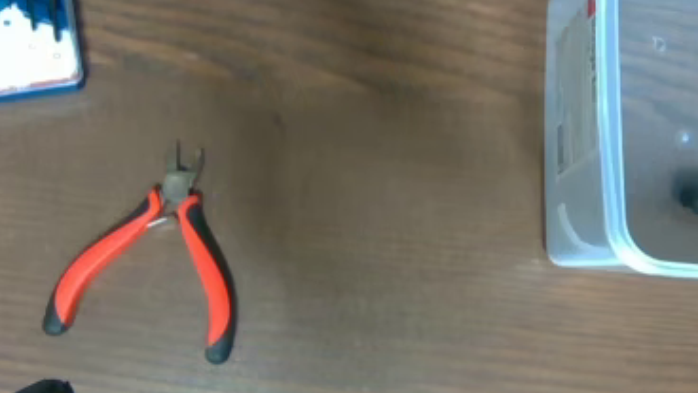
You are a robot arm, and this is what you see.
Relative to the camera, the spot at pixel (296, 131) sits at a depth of 33 centimetres.
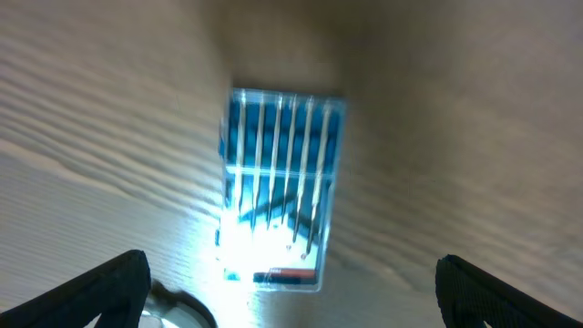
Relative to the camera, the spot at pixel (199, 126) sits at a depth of 19 centimetres.
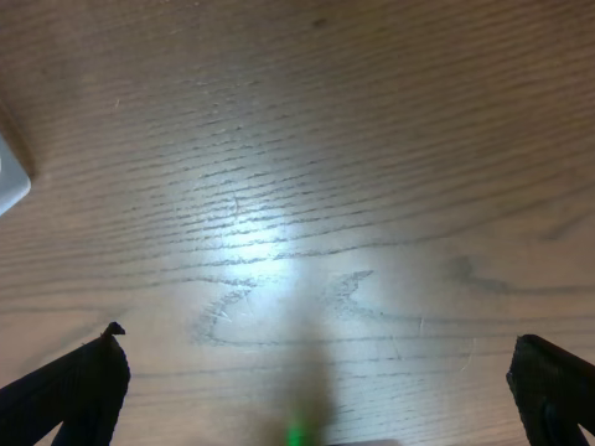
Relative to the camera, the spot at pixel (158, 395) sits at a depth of 31 centimetres.
